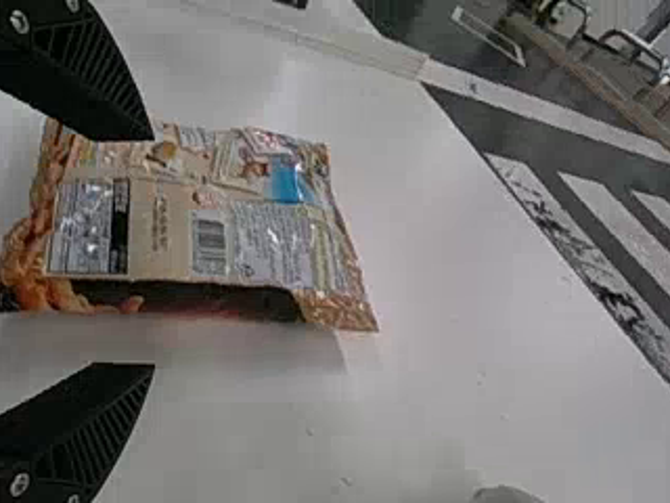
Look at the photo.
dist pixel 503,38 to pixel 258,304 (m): 7.01
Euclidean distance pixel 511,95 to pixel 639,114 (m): 2.90
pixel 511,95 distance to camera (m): 4.22
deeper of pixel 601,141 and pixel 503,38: pixel 503,38
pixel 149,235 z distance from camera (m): 0.23
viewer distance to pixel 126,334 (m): 0.25
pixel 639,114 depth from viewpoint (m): 5.98
